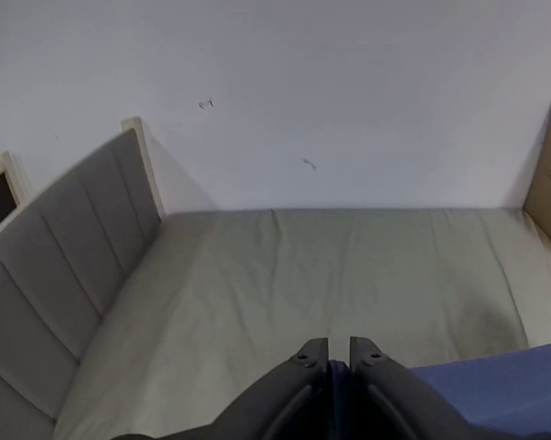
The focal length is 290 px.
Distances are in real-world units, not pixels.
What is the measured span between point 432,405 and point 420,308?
2.135 ft

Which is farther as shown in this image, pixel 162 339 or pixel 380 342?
pixel 162 339

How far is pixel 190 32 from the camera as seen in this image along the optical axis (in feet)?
2.483

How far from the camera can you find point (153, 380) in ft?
1.764

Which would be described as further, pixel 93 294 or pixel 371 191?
pixel 371 191

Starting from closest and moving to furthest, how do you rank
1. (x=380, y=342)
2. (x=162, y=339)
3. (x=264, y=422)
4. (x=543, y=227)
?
(x=264, y=422)
(x=380, y=342)
(x=162, y=339)
(x=543, y=227)

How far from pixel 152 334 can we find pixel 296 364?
67.0 cm

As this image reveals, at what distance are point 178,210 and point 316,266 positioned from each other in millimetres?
623

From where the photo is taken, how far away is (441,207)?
0.968m

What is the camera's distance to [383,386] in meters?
0.072

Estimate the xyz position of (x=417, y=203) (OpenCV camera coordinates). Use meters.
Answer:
(0.523, -0.065, 0.980)

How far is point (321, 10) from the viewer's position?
0.684 m

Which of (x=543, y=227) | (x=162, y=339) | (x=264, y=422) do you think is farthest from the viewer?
(x=543, y=227)

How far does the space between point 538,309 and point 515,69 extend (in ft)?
2.594

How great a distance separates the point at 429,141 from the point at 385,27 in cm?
40.5

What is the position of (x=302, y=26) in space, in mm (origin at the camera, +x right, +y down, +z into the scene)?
(52, -562, 718)

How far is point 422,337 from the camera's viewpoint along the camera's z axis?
544 millimetres

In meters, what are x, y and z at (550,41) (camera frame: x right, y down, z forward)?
(0.906, -0.650, 0.544)

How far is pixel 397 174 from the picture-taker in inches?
36.68

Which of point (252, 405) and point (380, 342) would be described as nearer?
point (252, 405)

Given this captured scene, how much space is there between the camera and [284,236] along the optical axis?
2.976 ft

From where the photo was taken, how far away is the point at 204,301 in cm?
71.9

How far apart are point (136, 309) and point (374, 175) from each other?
0.853 meters
